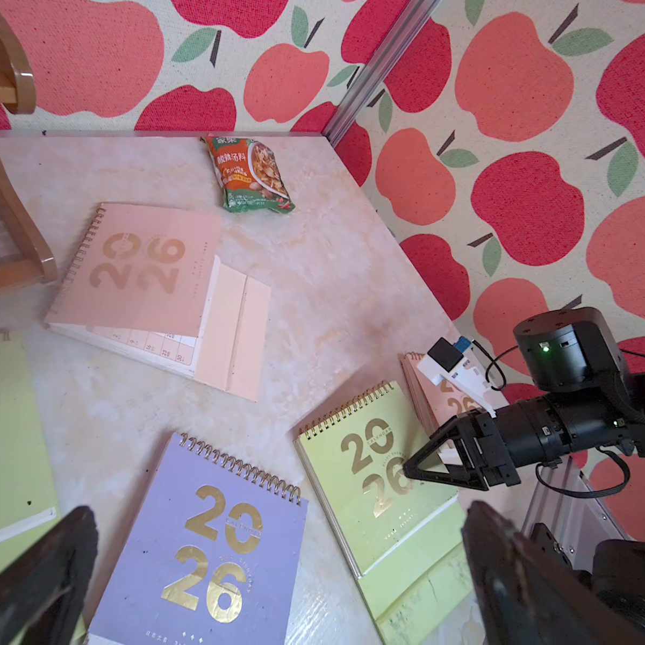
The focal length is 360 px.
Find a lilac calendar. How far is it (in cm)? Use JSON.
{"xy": [203, 576], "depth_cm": 29.0}
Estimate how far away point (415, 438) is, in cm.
47.2
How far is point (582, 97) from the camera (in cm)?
52.7
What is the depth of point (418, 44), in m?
0.66
